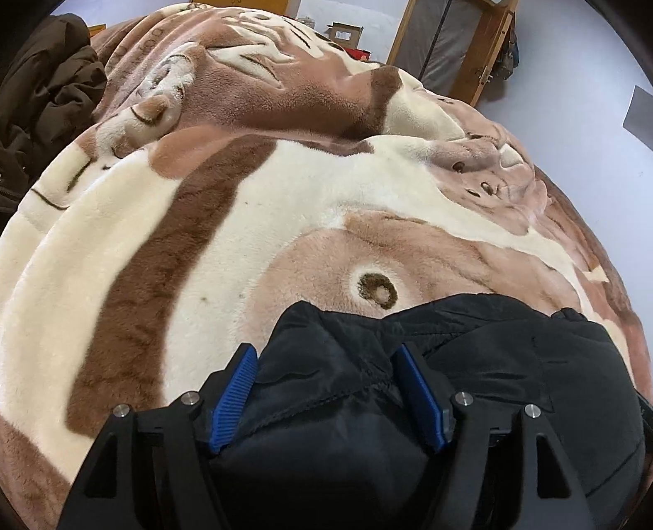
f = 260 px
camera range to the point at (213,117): 11.3 in
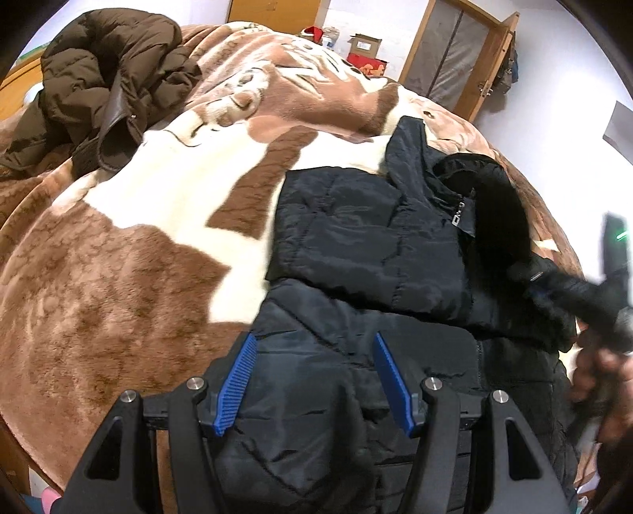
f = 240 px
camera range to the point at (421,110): 21.7 in
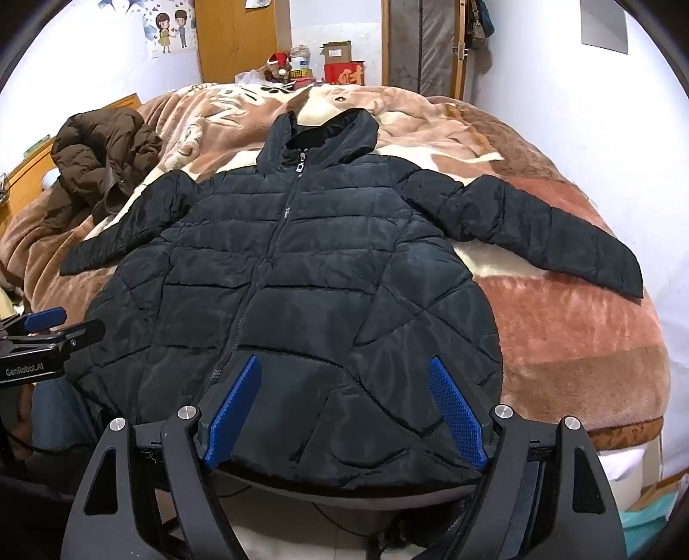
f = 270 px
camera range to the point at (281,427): 7.1 in
